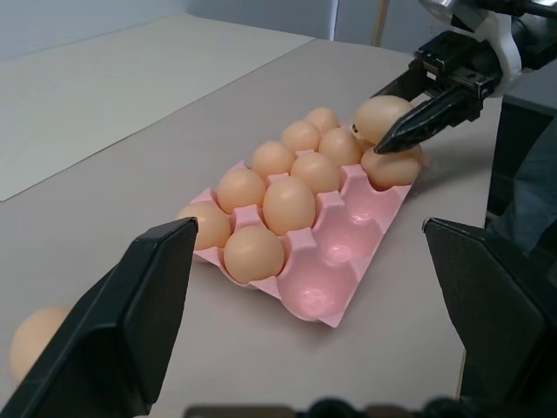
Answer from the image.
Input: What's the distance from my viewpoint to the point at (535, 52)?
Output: 0.249 meters.
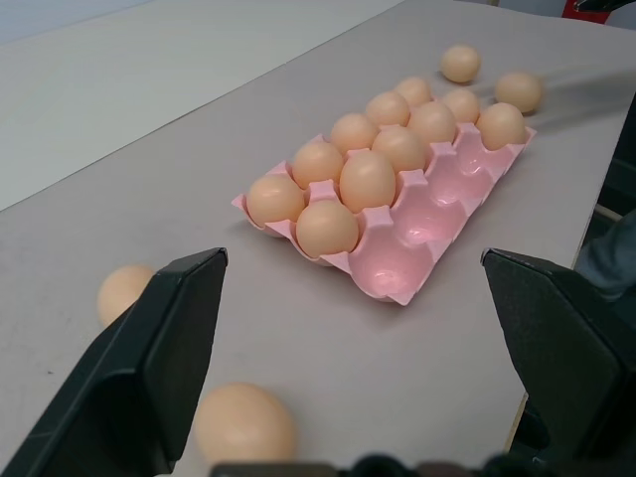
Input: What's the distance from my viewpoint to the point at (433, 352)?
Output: 0.208 meters.
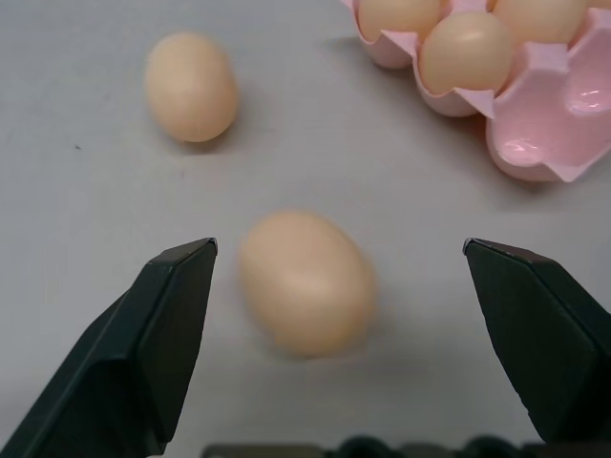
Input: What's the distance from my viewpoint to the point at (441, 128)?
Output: 0.175 meters.
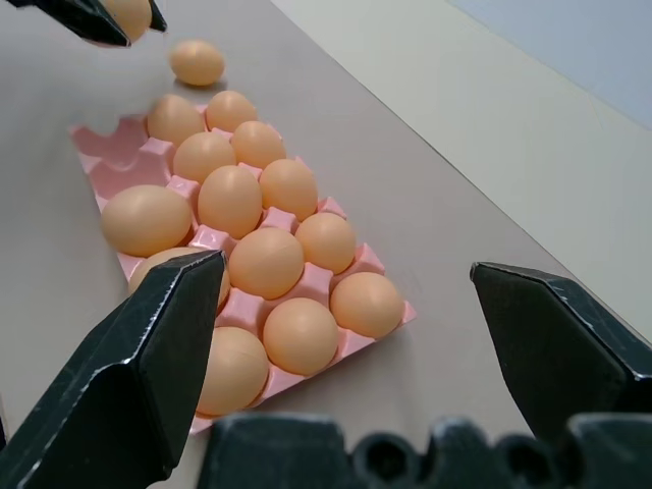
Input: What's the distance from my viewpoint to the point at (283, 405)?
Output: 0.213 meters.
